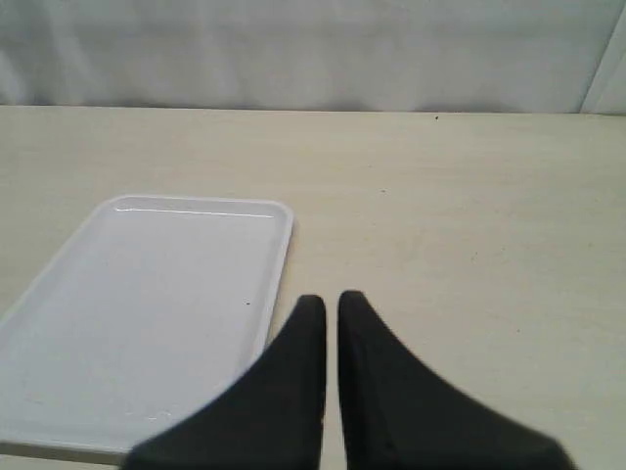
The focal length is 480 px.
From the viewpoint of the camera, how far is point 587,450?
0.290 metres

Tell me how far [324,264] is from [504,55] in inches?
16.79

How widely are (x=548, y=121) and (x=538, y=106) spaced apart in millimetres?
35

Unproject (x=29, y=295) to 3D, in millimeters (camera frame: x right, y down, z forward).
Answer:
(-228, 64, 394)

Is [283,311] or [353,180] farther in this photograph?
[353,180]

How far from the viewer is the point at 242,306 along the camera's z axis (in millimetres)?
387

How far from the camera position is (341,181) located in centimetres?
54.6

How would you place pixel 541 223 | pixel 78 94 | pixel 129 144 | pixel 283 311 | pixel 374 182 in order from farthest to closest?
pixel 78 94 > pixel 129 144 > pixel 374 182 > pixel 541 223 > pixel 283 311

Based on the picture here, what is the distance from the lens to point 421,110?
2.342 ft

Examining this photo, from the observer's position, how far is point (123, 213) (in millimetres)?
498

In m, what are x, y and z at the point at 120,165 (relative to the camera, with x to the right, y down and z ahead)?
(-0.231, -0.060, 0.586)

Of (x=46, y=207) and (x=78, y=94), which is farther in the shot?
(x=78, y=94)

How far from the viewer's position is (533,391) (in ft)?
1.061

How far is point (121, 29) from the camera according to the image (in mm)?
683

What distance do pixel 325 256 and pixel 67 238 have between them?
248 mm

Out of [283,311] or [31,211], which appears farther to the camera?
[31,211]

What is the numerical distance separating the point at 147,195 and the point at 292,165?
0.170 metres

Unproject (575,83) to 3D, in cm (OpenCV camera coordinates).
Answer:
(36.4, -18.2, 67.2)

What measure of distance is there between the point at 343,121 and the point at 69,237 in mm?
388

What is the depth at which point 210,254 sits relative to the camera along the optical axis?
44.3 centimetres

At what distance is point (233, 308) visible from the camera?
0.386 m

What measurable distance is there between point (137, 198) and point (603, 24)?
0.613 m

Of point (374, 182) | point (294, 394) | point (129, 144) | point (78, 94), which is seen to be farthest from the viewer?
point (78, 94)
